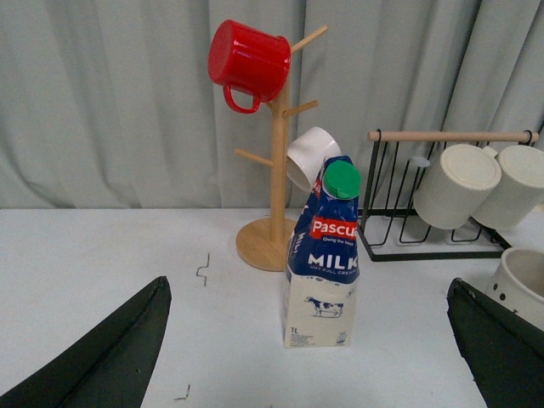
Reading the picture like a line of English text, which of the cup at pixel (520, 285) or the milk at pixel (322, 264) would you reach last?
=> the cup
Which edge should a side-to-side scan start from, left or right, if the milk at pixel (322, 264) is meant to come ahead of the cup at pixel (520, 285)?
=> left
